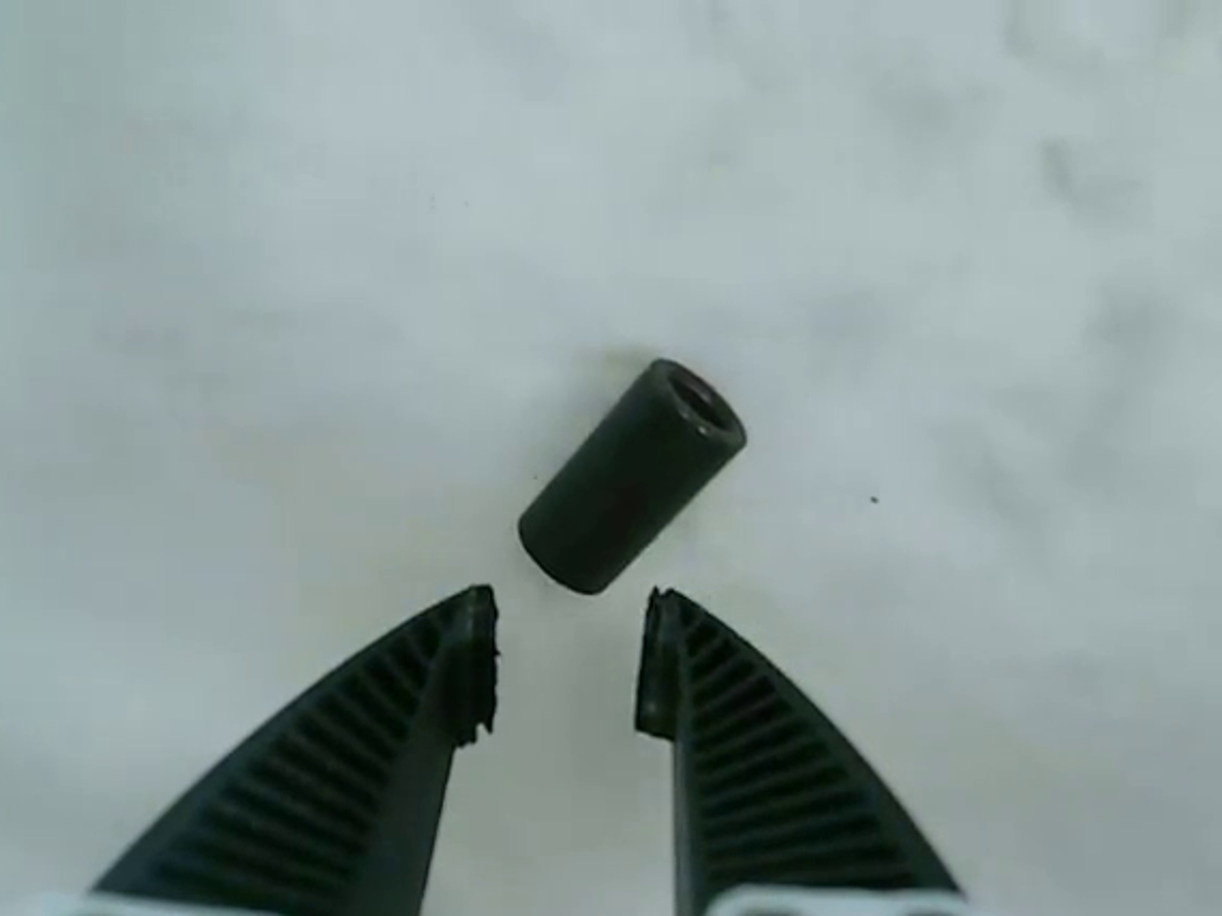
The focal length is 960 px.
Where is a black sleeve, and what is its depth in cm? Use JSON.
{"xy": [628, 482], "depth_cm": 15.1}
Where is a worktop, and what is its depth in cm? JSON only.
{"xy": [112, 257], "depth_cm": 17.2}
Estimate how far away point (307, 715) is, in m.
0.11
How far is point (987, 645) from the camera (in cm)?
15.3
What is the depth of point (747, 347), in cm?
14.6
